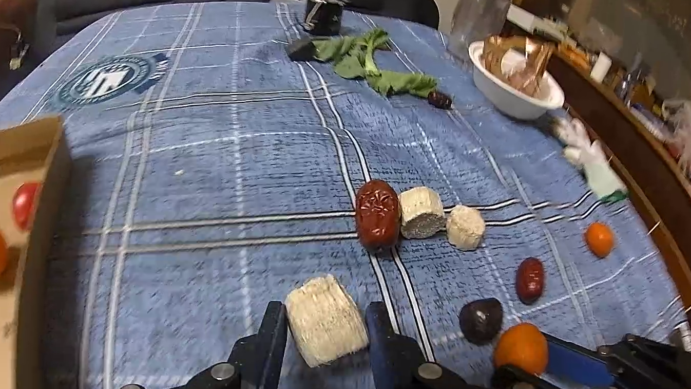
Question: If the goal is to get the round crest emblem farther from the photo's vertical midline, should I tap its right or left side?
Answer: right

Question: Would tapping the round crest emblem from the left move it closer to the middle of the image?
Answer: yes

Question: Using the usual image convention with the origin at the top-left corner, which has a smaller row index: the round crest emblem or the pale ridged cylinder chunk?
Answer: the round crest emblem

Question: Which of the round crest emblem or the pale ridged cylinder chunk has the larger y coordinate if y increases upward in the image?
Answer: the round crest emblem

